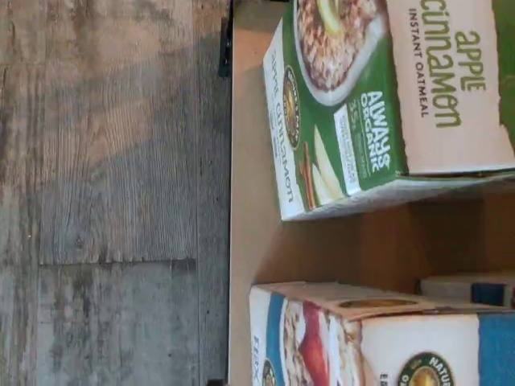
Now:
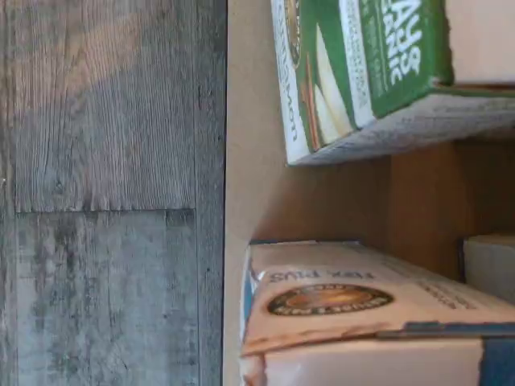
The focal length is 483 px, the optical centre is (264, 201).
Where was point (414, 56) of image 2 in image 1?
[386, 158]
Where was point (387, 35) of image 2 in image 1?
[369, 144]
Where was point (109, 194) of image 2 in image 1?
[122, 247]
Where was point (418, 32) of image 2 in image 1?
[388, 146]
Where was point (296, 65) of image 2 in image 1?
[294, 148]
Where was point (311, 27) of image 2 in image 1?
[309, 126]
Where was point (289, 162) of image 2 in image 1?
[282, 218]
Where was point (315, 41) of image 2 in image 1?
[313, 135]
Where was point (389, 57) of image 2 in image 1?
[371, 156]
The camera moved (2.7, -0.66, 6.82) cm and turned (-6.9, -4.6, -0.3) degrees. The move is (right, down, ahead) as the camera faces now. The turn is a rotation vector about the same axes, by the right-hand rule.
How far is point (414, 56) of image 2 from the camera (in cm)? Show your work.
In image 1: (386, 158)
Lens distortion: small
With the camera's turn undone = (386, 158) rotated by (6.9, 4.6, 0.3) degrees = (431, 97)
Parallax in y = 97 - 56 = 41 px
Pixels from centre = 97 - 201 = -104 px
Depth = (focal length * move down - pixels from centre * move ahead) / parallax = (483 * (-0.66) - (-104) * 6.82) / 41 = (-318.78 - (-709.28)) / 41 = 390.5 / 41 = 9.5 cm
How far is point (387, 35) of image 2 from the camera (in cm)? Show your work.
In image 1: (369, 144)
Lens distortion: small
With the camera's turn undone = (369, 144) rotated by (6.9, 4.6, 0.3) degrees = (414, 83)
Parallax in y = 83 - 35 = 48 px
Pixels from centre = 83 - 201 = -118 px
Depth = (focal length * move down - pixels from centre * move ahead) / parallax = (483 * (-0.66) - (-118) * 6.82) / 48 = (-318.78 - (-804.76)) / 48 = 485.98 / 48 = 10.1 cm
